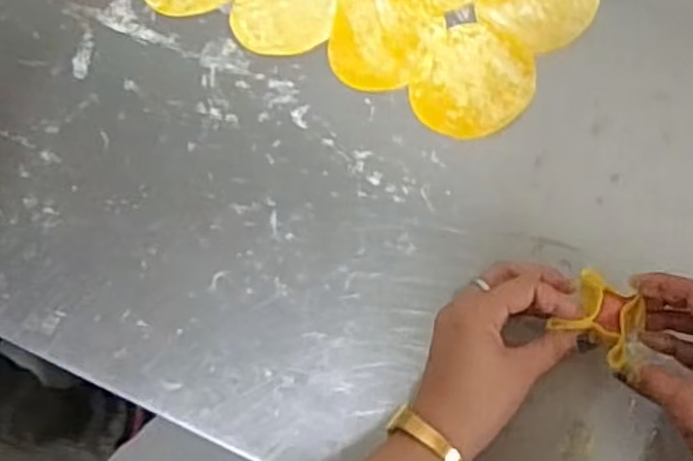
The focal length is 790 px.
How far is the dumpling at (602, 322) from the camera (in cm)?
46.5
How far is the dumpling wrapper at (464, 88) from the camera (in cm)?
56.8
